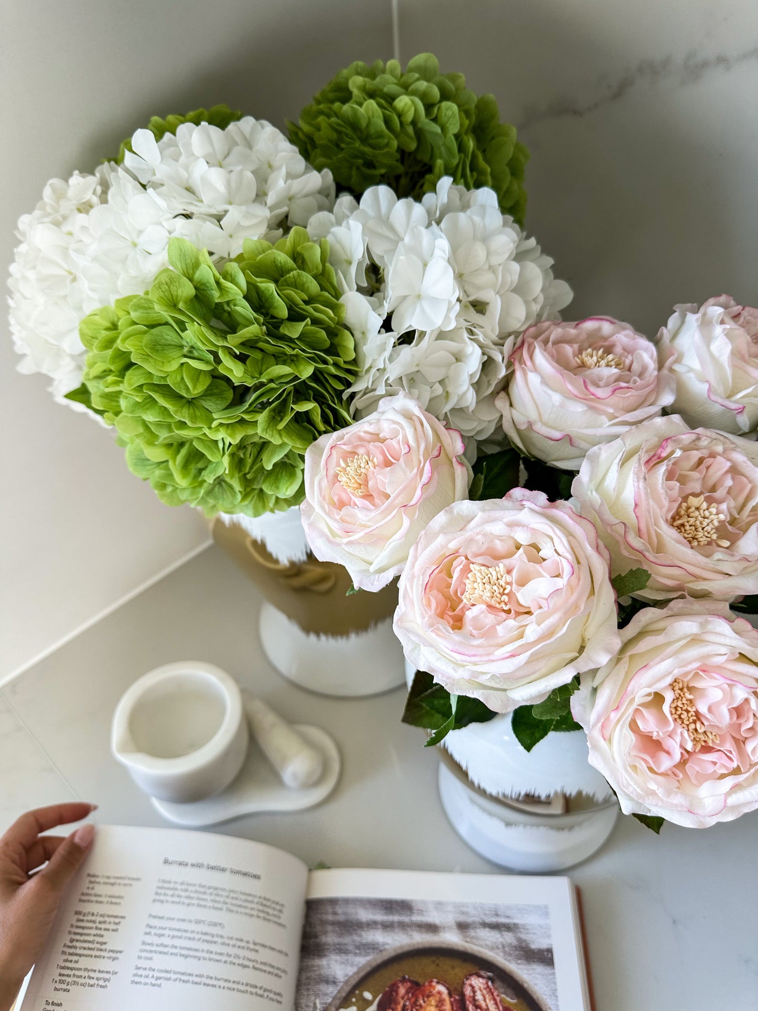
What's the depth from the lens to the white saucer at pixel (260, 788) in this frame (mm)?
Around 833 millimetres.
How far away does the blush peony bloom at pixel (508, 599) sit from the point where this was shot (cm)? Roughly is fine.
Looks like 52 centimetres.
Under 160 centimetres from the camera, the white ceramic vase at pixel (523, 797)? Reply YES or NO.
YES.
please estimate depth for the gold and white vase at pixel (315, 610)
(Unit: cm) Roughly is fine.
I'd estimate 82 centimetres.
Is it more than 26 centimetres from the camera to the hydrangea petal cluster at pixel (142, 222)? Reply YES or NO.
YES.
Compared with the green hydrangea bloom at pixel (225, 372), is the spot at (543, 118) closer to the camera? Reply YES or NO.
NO.
